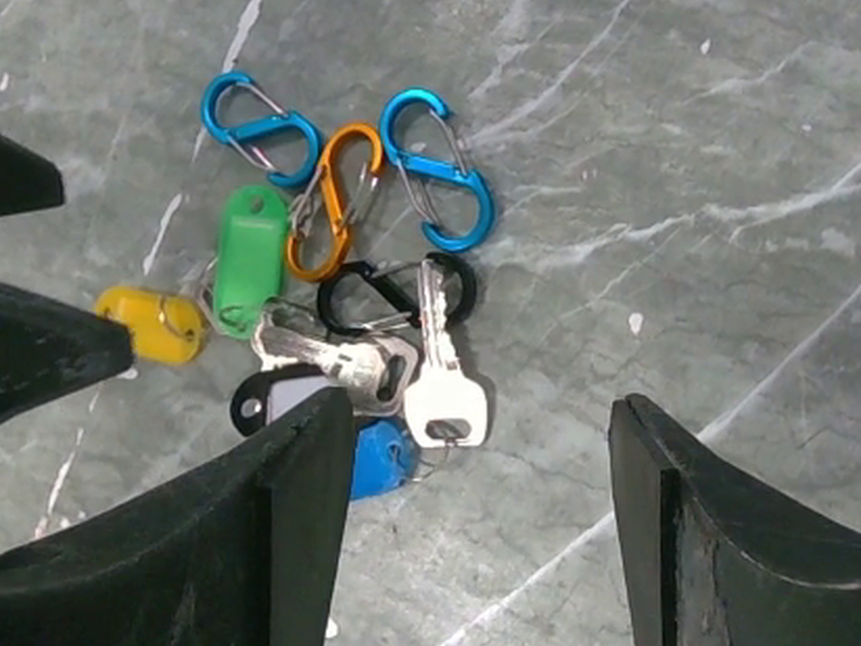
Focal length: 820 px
Roughly how far is the green tag @ 253,228 from the silver key @ 444,404 in the actual scene?

0.086 meters

How long is the green tag @ 253,228 please?

0.049 meters

Which object lies further away from the lens, the silver key @ 444,404 or the yellow tag @ 166,323?

The yellow tag

